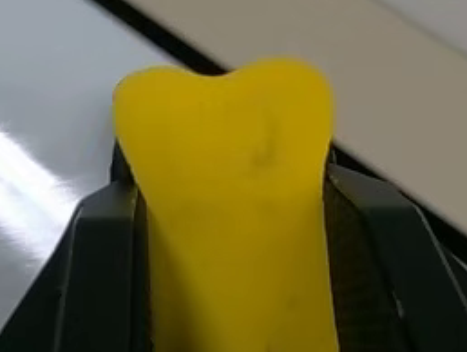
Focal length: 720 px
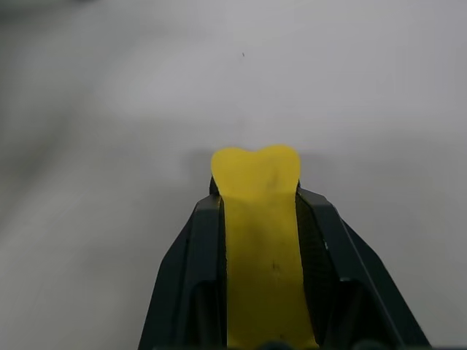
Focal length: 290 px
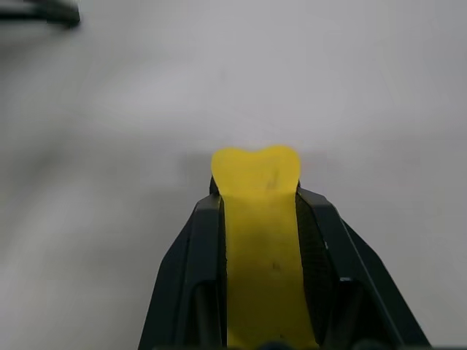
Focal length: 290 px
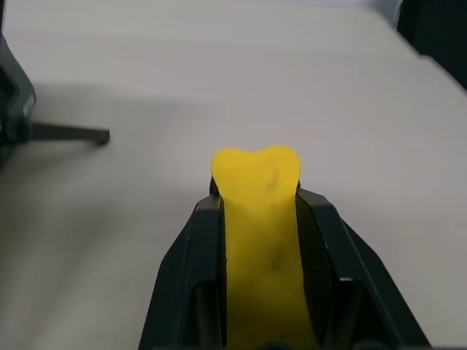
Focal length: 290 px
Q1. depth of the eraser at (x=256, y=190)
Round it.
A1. 0.10 meters

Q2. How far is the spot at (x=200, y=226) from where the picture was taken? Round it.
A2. 0.07 meters

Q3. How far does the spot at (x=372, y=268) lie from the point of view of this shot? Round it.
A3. 0.06 meters

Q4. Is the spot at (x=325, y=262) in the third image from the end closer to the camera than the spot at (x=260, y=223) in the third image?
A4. yes

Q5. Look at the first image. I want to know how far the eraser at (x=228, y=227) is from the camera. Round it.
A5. 0.10 meters

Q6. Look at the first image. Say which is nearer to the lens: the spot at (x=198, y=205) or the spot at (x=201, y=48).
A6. the spot at (x=198, y=205)

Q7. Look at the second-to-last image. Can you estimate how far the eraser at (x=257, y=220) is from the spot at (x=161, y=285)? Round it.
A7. 0.04 meters

